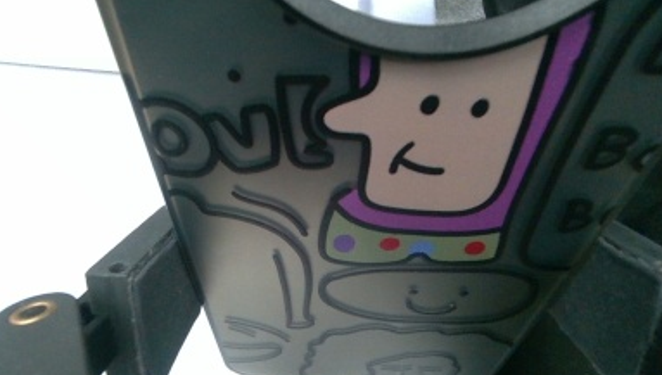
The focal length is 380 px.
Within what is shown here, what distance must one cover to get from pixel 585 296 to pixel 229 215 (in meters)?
0.068

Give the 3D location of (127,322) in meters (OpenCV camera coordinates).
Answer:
(-0.034, 0.022, 0.061)

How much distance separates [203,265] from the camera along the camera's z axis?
70 mm

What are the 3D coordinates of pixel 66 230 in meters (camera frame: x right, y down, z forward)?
(-0.125, 0.020, 0.175)

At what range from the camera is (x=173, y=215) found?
6.1 cm

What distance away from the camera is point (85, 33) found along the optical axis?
0.245 metres

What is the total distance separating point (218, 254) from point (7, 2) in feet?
1.009

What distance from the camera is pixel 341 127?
4.8cm

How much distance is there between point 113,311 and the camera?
61 mm

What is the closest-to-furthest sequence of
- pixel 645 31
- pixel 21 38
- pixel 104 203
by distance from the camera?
pixel 645 31 → pixel 104 203 → pixel 21 38

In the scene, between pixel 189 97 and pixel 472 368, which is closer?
pixel 189 97

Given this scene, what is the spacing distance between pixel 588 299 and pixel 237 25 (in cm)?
7.6

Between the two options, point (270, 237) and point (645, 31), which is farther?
point (270, 237)

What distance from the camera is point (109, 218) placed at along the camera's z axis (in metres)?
0.179

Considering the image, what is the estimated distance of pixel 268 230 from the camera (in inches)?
2.43

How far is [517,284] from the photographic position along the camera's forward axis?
0.070 m

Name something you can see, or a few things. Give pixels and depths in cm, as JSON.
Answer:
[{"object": "smoky translucent plastic phone case", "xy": [350, 223], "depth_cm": 6.0}]

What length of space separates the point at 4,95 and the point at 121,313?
23.4 cm
